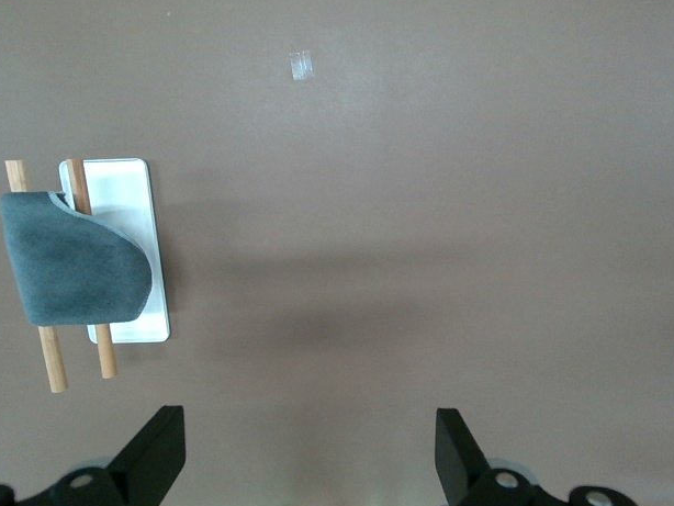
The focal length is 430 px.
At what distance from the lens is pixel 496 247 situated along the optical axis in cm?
55.4

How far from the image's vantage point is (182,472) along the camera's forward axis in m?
0.63

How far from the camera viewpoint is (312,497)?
0.64 m

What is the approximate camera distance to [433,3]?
19.40 inches

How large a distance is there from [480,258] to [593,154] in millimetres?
190

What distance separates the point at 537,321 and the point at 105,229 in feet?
1.79

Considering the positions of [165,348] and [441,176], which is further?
[165,348]

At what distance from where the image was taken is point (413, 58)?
0.51 m

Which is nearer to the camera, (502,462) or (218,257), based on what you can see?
(218,257)

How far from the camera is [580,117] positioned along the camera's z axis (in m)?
0.52

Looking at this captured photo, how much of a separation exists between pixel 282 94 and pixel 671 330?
0.61 metres

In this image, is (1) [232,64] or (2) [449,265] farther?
(2) [449,265]

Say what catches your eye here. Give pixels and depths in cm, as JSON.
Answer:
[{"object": "cloth", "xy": [78, 262], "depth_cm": 43.6}]

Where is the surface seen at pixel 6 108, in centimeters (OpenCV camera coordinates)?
(-40.4, -17.7, 51.8)

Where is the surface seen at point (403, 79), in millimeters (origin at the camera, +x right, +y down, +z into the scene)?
(80, -208, 510)

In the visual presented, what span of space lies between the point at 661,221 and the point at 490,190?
231 millimetres

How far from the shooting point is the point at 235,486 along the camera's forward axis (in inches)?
24.89

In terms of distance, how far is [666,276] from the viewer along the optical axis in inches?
22.15
